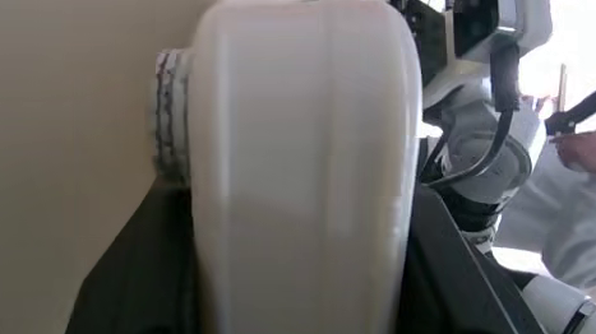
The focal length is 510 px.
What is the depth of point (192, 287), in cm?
6.2
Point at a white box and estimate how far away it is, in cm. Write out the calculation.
Location: (301, 212)
Opposite edges: (193, 216), (410, 216)
Span in pixels = 410 − 193 = 217 px
True span ≈ 2.7 cm
Depth = focal length × true span / span in pixels = 510 × 2.7 / 217 = 6.3 cm
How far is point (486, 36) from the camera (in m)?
0.255
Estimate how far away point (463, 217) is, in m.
0.416
